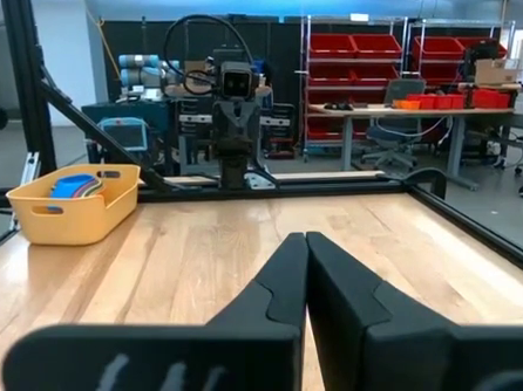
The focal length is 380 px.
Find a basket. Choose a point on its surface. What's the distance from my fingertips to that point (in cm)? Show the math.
Where the fingertips would meet: pixel (302, 247), depth ≈ 10.9 cm
Basket: pixel (61, 221), depth ≈ 54.1 cm
Forward = object depth − fingertip depth = 54.1 − 10.9 = 43.2 cm
Right of the fingertips ≈ -30.2 cm
Down from the fingertips ≈ 3.7 cm
Straight-line distance = √(forward² + right² + down²) = √(43.2² + (-30.2)² + 3.7²) = 52.8 cm
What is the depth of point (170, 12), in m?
4.721
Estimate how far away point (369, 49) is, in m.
3.992
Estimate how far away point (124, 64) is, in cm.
258.4
